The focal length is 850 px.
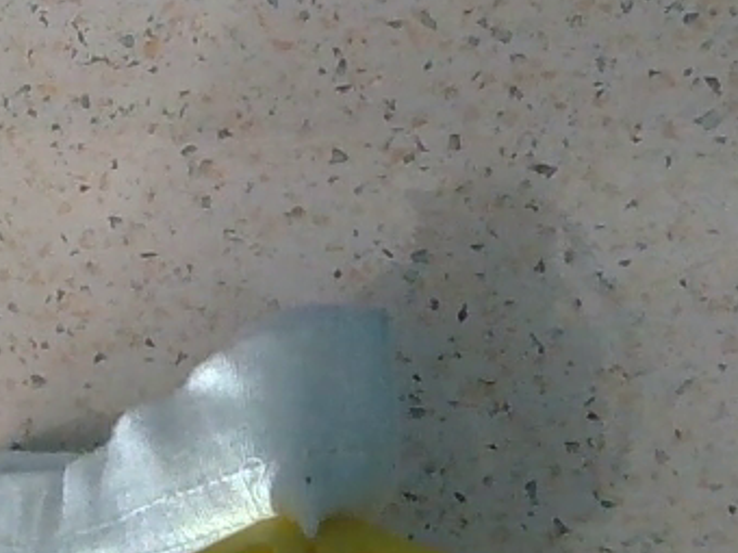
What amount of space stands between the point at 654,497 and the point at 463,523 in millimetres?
37

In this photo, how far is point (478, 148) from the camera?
0.171 metres

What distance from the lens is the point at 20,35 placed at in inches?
7.12

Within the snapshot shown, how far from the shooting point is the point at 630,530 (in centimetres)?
17.1

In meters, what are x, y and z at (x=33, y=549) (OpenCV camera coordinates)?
(-0.073, 0.060, 0.182)

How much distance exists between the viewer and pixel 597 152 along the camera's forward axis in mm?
168

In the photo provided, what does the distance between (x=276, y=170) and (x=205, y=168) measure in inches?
0.61

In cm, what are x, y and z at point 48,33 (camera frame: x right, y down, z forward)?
(-7.0, -5.4, 18.0)

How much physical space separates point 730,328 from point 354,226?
0.075 meters

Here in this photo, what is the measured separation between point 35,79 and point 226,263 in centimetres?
6.0

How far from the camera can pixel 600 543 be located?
0.172 m

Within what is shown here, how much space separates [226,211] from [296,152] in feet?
0.063

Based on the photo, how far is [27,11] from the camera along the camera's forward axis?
180mm

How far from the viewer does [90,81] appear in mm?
180

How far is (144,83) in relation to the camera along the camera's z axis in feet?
0.584

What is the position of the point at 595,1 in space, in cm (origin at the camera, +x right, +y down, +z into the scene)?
(4.4, -5.4, 16.7)

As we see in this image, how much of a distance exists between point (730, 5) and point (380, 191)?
75 mm

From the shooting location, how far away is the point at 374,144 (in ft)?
0.568
